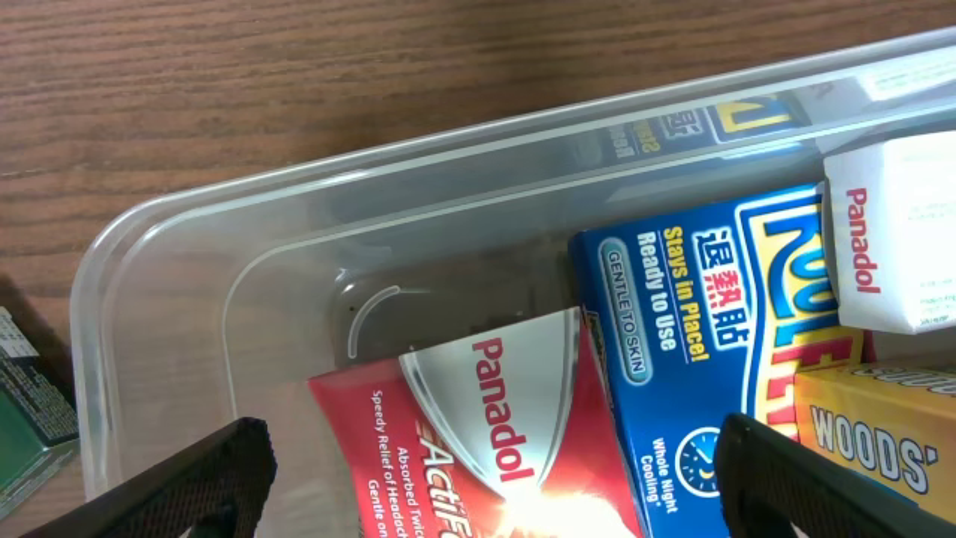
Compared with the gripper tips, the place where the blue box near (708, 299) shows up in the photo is higher.
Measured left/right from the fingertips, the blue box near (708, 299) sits 7.0 cm to the right.
